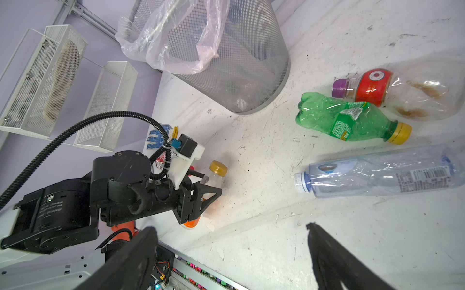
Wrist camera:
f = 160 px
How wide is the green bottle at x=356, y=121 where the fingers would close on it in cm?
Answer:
6.3 centimetres.
